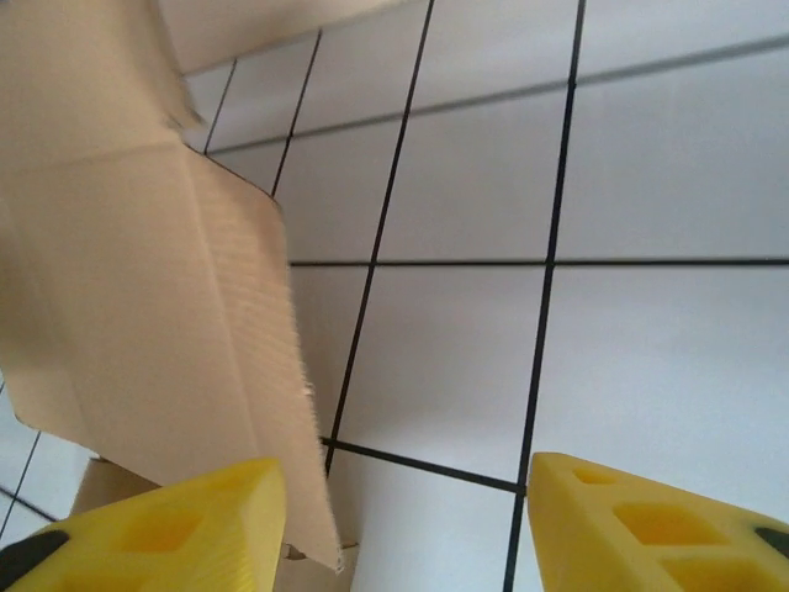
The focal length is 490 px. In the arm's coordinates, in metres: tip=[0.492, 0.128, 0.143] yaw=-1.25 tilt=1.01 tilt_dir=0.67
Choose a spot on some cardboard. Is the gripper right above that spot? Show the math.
Cardboard: at (149, 339)
Spot straight below the gripper: (554, 508)
Offset right in the picture ~ -0.125 m
Offset up in the picture ~ 0.062 m
Picture right, in the arm's axes = (cos(yaw), sin(yaw)) = (cos(-1.25), sin(-1.25)) = (0.315, -0.949)
Picture up, in the arm's axes = (-sin(yaw), cos(yaw)) = (0.949, 0.315)
Move = offset right * picture right + offset up * picture up = -0.125 * (0.315, -0.949) + 0.062 * (0.949, 0.315) = (0.019, 0.138) m
Target = tip + move = (0.492, 0.128) + (0.019, 0.138) = (0.511, 0.266) m
Distance to move = sqrt(0.019**2 + 0.138**2) = 0.139 m
Lined up (within 0.02 m)? 0.139 >= 0.02, so no
